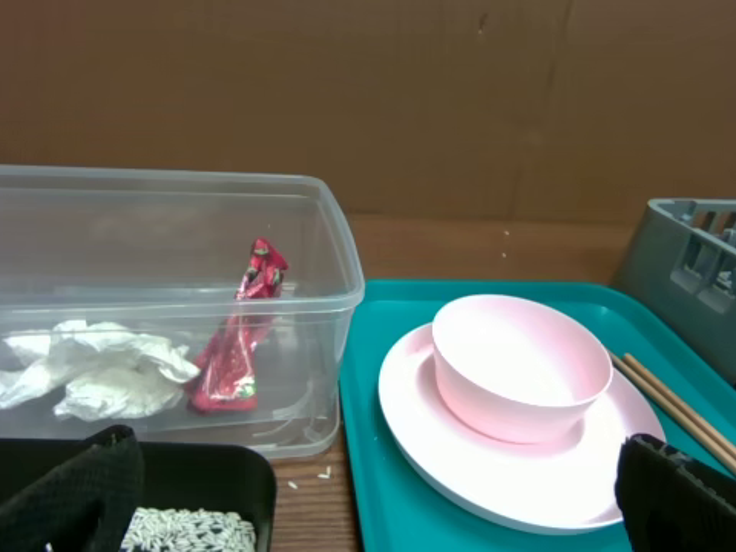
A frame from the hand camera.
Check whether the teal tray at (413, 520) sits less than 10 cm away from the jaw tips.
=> nope
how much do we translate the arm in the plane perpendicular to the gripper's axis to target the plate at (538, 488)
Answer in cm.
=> right: 9.2 cm / down: 16.4 cm
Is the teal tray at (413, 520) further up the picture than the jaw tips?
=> nope
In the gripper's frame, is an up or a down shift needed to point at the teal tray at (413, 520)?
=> down
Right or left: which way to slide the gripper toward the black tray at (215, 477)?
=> left
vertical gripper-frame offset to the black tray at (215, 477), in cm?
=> down: 12.6 cm
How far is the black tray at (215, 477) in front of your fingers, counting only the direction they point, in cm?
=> 10.7 cm
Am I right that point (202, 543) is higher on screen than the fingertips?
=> nope
